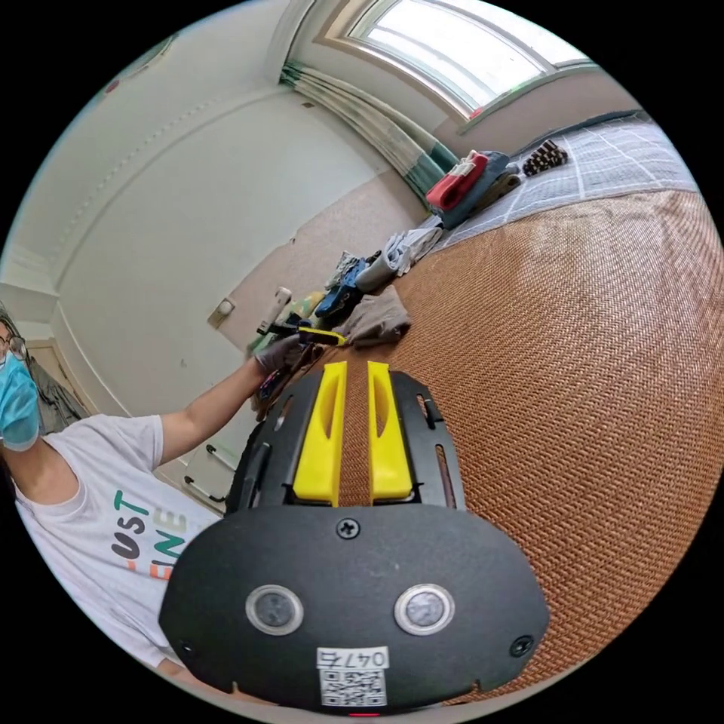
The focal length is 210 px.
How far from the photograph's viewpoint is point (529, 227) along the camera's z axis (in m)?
0.320

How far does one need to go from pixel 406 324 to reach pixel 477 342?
202 millimetres

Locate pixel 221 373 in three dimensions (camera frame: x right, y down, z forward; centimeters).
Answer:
(-122.4, 3.0, 157.7)

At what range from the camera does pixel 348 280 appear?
1.065 meters

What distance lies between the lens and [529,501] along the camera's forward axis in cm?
10.2

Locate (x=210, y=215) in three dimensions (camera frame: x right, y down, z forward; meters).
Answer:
(-1.370, -1.373, 1.286)

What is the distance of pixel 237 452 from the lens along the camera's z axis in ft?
5.606

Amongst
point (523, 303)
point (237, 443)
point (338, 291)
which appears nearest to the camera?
point (523, 303)

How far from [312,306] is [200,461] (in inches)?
74.16

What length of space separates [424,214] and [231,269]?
2128 mm

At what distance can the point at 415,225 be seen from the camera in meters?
2.010

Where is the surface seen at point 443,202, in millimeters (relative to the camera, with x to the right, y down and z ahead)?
(322, -683, 676)

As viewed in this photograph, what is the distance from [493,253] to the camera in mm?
373

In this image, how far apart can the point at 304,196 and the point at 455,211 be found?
162.4 centimetres

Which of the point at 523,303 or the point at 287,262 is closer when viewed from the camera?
the point at 523,303

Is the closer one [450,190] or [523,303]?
[523,303]

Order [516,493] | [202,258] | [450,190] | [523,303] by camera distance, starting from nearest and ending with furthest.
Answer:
[516,493]
[523,303]
[450,190]
[202,258]

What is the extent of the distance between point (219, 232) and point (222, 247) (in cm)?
15.5

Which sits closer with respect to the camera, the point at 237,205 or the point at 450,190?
the point at 450,190

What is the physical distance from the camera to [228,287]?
58.88 inches

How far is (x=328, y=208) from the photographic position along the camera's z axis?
1673 millimetres

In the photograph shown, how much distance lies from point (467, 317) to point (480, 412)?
7.02 inches

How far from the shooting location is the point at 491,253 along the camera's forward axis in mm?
379
